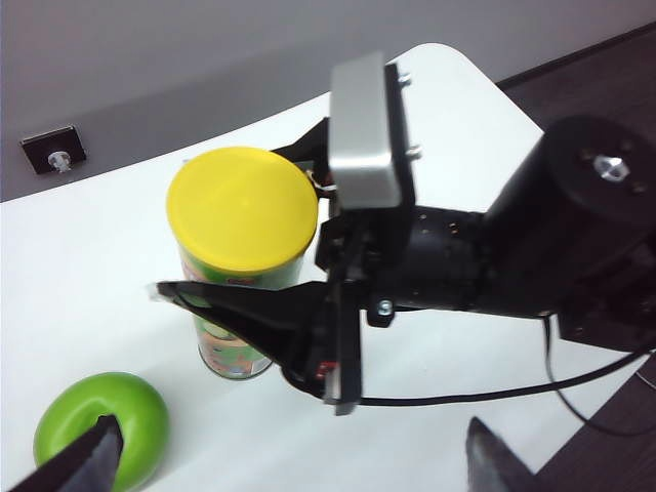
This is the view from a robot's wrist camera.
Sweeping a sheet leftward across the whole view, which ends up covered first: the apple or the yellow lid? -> the yellow lid
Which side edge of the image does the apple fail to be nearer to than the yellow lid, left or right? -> right
